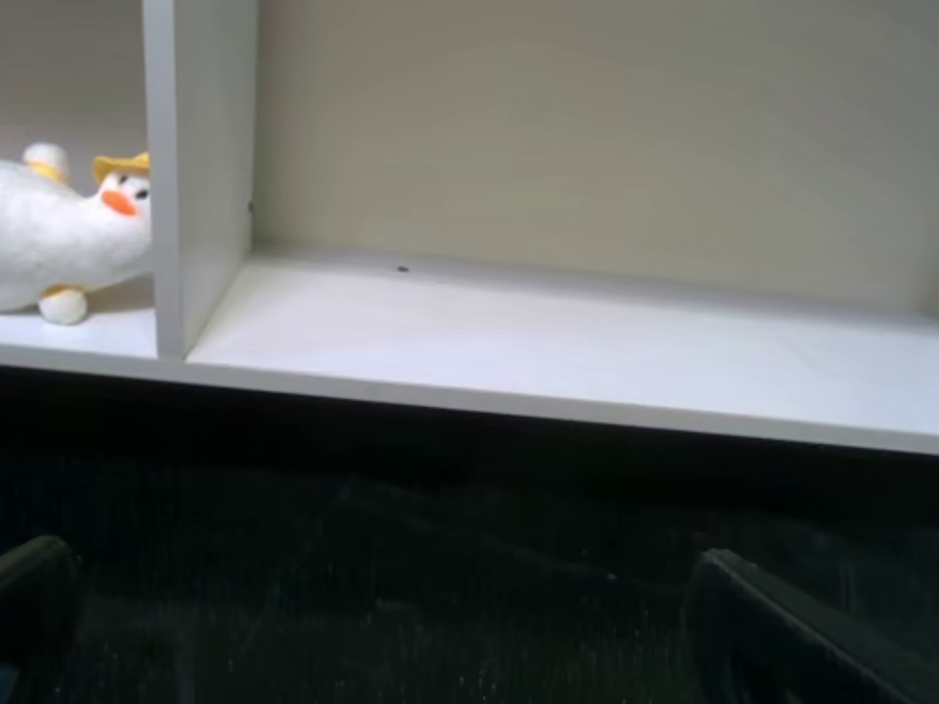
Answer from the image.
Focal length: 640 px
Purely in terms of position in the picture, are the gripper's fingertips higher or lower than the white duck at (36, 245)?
Lower

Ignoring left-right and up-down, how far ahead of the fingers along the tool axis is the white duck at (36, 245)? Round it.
Roughly 21 cm

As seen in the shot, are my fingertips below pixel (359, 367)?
Yes

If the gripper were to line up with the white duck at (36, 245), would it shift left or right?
Left

